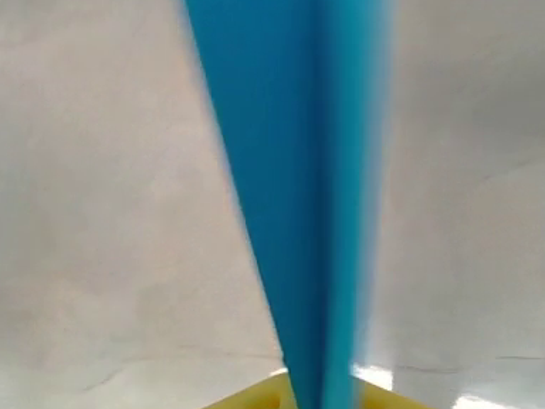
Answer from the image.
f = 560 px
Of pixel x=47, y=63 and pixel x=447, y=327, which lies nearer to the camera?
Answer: Pixel x=447, y=327
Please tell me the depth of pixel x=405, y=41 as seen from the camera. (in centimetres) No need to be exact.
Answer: About 15 centimeters
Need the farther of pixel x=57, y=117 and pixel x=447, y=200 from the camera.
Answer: Pixel x=57, y=117
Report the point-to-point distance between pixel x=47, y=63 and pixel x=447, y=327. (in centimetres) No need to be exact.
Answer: About 17 centimeters
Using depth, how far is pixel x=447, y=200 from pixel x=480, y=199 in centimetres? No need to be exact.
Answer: About 1 centimeter
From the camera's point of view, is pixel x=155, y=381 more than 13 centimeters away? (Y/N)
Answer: Y
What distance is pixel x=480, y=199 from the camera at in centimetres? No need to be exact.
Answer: About 15 centimeters
